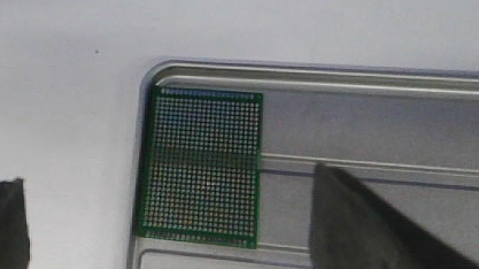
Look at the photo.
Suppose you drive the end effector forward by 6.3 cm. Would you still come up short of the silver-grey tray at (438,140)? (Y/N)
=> Y.
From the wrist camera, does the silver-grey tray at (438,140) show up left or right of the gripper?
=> Right.
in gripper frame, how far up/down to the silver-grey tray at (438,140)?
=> 6.6 cm down.
